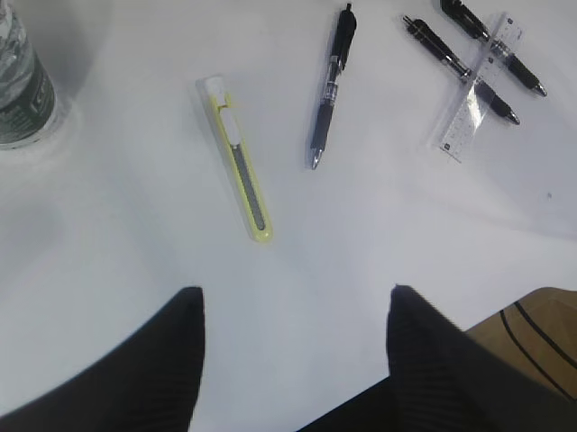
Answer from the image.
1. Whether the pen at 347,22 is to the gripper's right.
Yes
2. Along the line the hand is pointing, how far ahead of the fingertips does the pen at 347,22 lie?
300 mm
